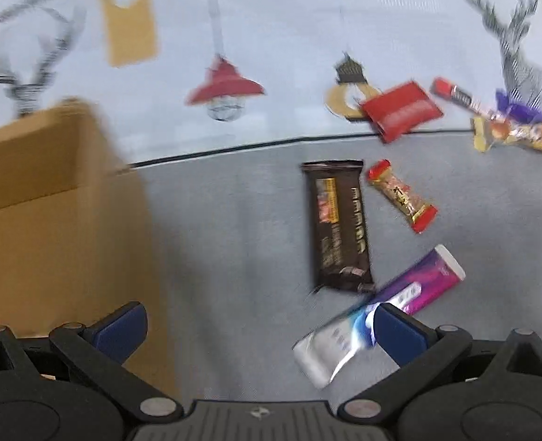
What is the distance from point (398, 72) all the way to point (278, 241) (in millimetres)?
230

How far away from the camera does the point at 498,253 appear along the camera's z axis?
0.916 ft

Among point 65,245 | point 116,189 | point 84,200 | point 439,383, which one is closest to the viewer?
point 439,383

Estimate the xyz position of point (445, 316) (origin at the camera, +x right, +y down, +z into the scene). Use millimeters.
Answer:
(149, 82, 263)

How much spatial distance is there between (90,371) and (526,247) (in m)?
0.364

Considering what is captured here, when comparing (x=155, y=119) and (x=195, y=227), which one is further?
(x=155, y=119)

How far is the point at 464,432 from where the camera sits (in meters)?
0.047

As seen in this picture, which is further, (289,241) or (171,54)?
(171,54)

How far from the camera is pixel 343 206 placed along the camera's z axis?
0.963 ft

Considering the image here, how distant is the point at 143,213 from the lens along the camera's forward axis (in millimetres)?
293

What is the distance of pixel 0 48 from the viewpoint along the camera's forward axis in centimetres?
30.8

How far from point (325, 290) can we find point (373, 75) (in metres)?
0.233

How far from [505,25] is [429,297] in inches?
14.06

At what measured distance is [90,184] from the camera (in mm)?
185

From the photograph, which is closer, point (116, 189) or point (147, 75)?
point (116, 189)

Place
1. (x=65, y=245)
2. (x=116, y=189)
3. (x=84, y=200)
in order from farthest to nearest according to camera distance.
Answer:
1. (x=65, y=245)
2. (x=116, y=189)
3. (x=84, y=200)

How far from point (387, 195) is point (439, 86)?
156 mm

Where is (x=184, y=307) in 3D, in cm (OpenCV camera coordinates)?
(-7.2, 7.3, 27.9)

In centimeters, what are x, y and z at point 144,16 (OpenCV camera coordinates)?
(-14.0, -22.7, 32.2)

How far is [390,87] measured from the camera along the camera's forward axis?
0.342 metres

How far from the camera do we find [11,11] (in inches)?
11.20

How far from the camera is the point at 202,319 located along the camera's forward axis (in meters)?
0.275

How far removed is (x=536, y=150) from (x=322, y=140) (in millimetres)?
262
